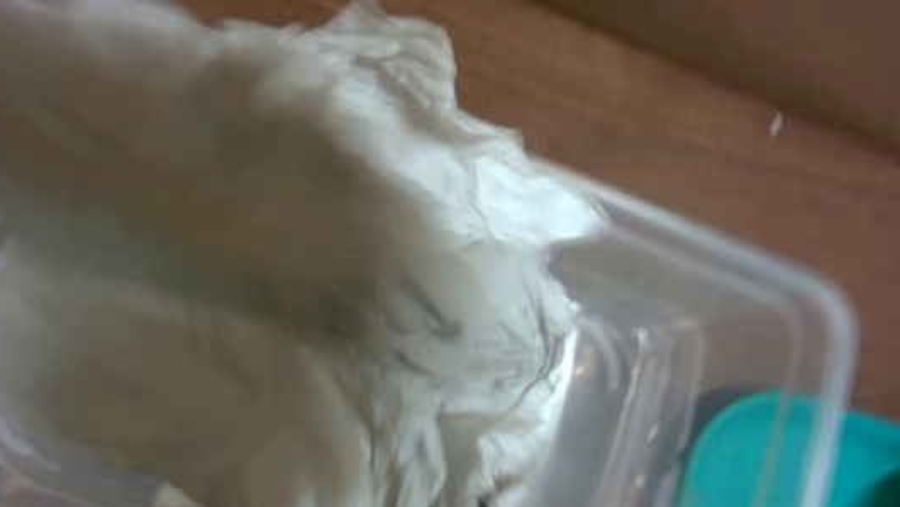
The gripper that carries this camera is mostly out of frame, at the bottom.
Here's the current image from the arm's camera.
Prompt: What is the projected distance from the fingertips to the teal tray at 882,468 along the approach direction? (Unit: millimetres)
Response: ~144mm

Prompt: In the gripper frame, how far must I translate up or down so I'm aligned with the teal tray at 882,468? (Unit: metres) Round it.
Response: down by 0.12m

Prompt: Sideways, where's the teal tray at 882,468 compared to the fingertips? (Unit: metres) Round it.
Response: right by 0.25m

